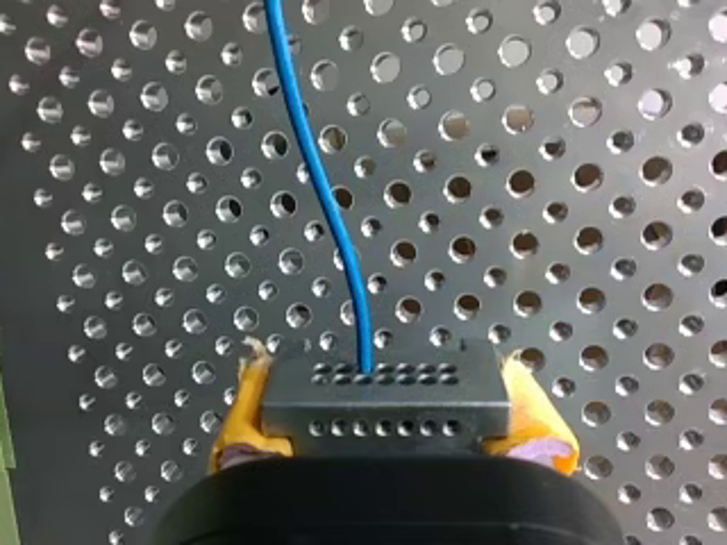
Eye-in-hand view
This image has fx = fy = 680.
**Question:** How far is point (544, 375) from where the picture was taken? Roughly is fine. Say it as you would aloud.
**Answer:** Twenty-three centimetres.

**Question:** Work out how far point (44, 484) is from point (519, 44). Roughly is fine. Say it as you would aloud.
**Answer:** Twenty-five centimetres.

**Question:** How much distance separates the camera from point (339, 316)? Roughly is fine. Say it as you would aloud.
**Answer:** Twenty-four centimetres.

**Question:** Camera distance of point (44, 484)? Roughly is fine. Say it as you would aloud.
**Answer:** Twenty-eight centimetres.

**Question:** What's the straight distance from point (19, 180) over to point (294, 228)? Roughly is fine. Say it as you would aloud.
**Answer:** Ten centimetres.

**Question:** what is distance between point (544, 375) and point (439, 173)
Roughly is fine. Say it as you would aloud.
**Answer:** Eight centimetres.

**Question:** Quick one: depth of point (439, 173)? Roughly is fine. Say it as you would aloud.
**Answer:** Twenty-two centimetres.

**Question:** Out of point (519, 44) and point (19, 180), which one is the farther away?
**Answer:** Point (19, 180).

